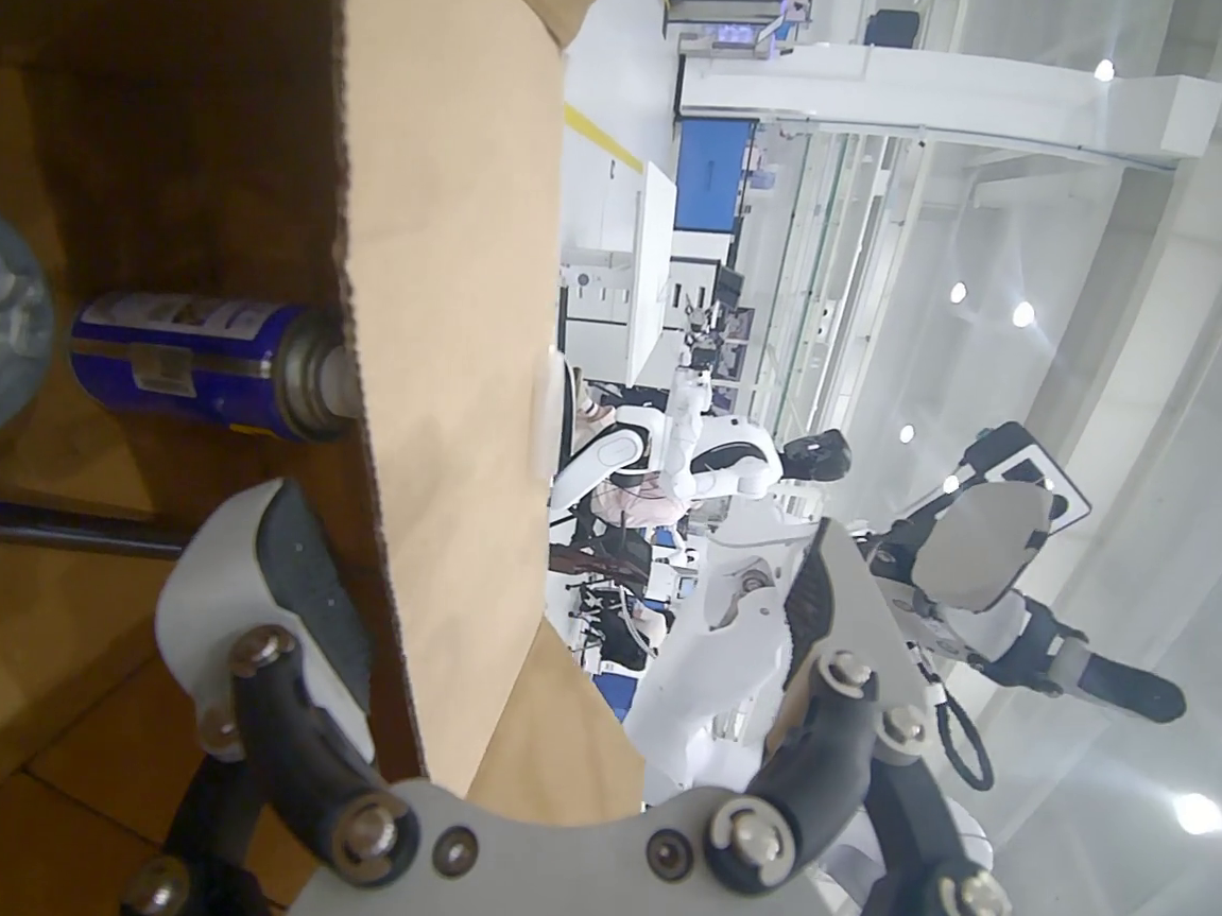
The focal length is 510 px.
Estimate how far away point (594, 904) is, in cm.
5.2
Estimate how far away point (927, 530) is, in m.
0.23
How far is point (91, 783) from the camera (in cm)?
16.6
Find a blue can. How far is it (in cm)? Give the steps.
Location: (242, 365)
Edges: (209, 420), (220, 300)
Apparent size = sqrt((220 - 209)^2 + (420 - 300)^2) = 121 px
Physical size: about 3.8 cm
Distance = focal length * physical size / apparent size = 510 * 3.8 / 121 = 16.0 cm
